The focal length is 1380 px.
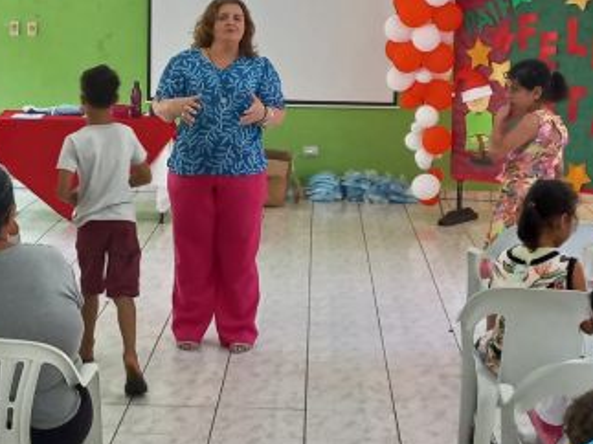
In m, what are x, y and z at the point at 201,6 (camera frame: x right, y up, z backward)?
(-0.71, 1.60, -10.20)

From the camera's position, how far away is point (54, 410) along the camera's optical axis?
3.42 metres

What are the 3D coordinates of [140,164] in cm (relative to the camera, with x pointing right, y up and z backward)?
(-62, 23, -541)

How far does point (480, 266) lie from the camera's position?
16.3ft

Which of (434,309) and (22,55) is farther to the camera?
(22,55)

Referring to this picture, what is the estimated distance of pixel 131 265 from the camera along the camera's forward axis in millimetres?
5412

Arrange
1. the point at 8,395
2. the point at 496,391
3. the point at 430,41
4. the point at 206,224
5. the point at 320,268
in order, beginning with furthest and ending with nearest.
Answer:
the point at 430,41
the point at 320,268
the point at 206,224
the point at 496,391
the point at 8,395

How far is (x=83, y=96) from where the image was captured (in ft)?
17.6

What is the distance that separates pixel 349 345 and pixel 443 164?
14.3ft

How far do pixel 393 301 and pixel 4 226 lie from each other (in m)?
3.87

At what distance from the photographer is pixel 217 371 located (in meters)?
5.78

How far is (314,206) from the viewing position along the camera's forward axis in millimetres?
9905

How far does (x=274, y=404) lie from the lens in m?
5.36

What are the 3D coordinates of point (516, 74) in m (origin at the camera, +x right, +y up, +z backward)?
(0.92, 0.62, -5.84)

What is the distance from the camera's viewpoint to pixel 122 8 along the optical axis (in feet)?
33.7

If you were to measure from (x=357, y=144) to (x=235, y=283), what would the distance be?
4463 millimetres

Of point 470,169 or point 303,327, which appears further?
point 470,169

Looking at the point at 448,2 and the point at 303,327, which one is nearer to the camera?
the point at 303,327

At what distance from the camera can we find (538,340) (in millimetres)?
4158

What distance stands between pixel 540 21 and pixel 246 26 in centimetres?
456

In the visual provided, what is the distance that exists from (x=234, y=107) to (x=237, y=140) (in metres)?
0.14

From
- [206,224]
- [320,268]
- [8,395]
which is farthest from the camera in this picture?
[320,268]

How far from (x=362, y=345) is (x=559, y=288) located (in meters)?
2.05
